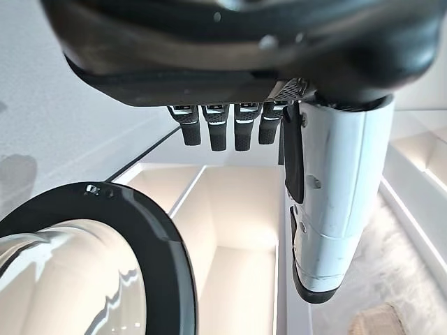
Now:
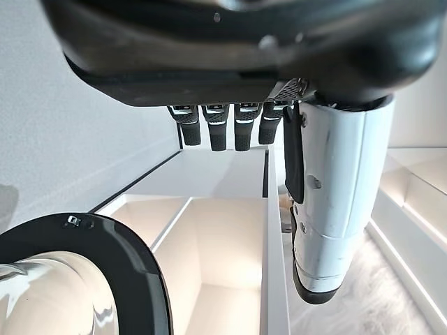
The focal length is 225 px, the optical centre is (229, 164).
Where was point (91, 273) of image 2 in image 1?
[113, 239]
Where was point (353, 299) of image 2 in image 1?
[364, 262]
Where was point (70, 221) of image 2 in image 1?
[89, 190]
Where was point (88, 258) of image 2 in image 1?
[110, 225]
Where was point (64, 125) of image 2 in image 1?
[73, 93]
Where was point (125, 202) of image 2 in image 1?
[141, 170]
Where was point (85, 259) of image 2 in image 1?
[107, 227]
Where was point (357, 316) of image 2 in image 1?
[368, 278]
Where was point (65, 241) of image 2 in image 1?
[86, 209]
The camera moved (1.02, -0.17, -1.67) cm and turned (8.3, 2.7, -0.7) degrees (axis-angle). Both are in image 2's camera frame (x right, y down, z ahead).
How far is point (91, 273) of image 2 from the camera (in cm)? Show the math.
Same point in image 1: (113, 239)
Lens distortion: small
With the camera's turn undone = (113, 239) rotated by (-8.3, -2.7, 0.7) degrees = (90, 278)
Shift in y = 278 - 273 = 5 px, too small to triangulate
Depth by eye ≈ 24.9 cm
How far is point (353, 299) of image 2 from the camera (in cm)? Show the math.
Same point in image 1: (364, 262)
Lens distortion: small
With the camera's turn undone = (364, 262) rotated by (-8.3, -2.7, 0.7) degrees = (358, 302)
Shift in x = 358 - 353 = 5 px, too small to triangulate
Depth by eye ≈ 74.3 cm
